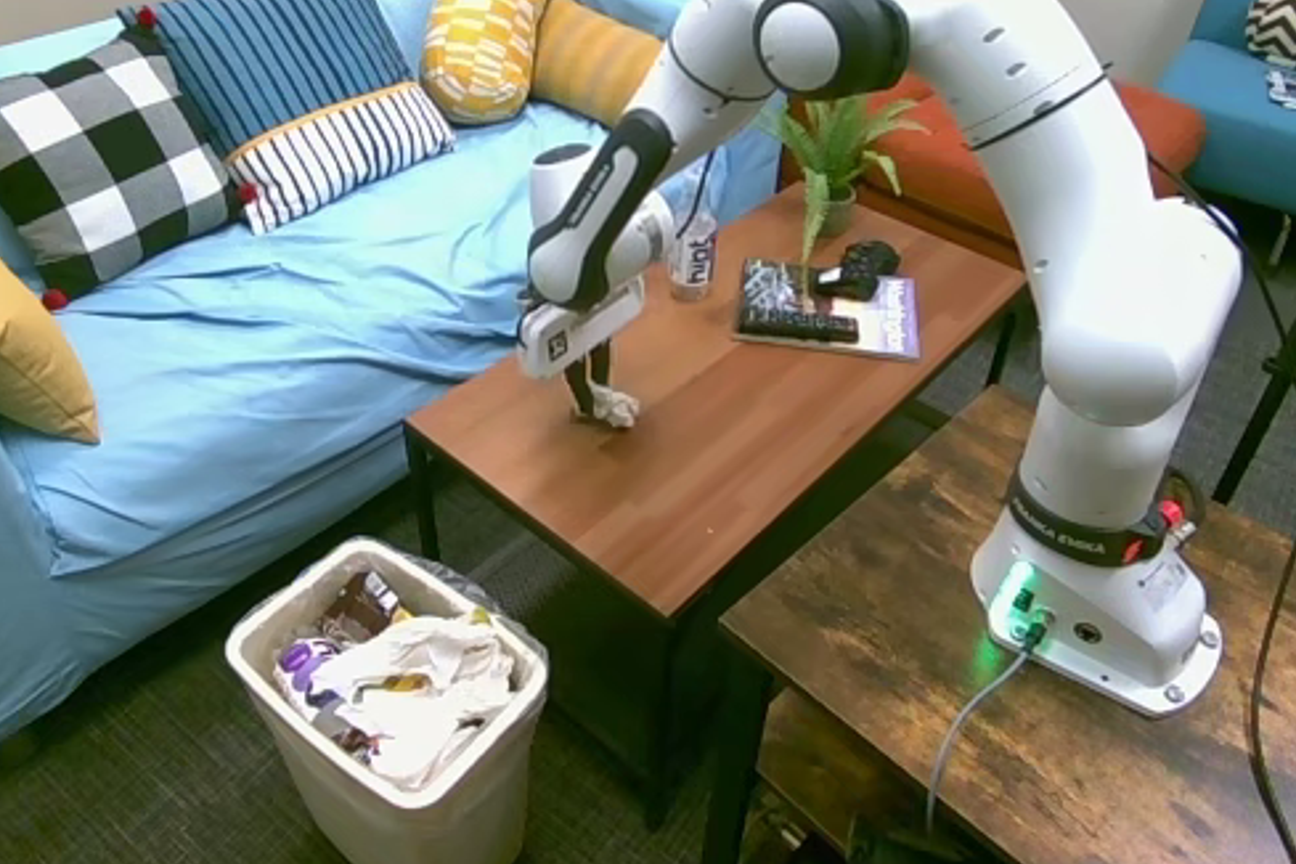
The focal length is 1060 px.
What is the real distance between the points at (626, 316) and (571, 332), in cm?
10.1
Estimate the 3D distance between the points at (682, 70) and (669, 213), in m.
0.227
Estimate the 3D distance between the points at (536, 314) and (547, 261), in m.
0.149
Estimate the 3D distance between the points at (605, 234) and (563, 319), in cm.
22.3
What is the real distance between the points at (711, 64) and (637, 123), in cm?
8.8
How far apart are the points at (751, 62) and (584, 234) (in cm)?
24.2
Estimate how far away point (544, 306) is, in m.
1.218
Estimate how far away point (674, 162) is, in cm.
98.1
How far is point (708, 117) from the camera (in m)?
0.960
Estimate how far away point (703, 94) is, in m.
0.948
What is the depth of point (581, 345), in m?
1.268
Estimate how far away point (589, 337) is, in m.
1.276
